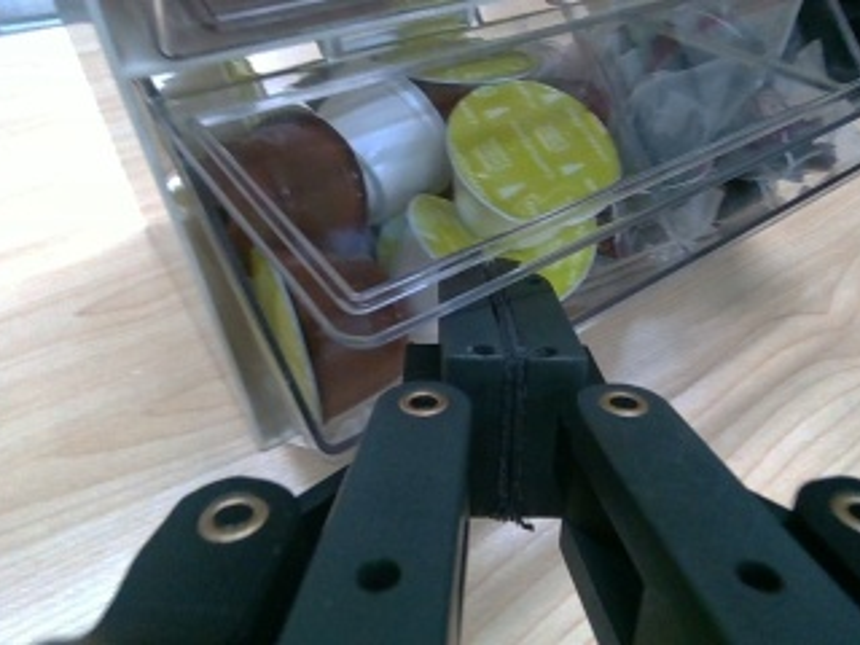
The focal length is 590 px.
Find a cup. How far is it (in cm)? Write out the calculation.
Location: (382, 114)
Endpoints: (366, 89), (418, 193)
Apparent size = √((418 − 366)² + (193 − 89)²) = 116 px
True size ≈ 3.5 cm
Depth = focal length × true size / apparent size = 590 × 3.5 / 116 = 17.8 cm
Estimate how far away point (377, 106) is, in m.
0.179
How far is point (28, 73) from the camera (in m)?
0.309
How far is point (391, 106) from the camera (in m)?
0.179
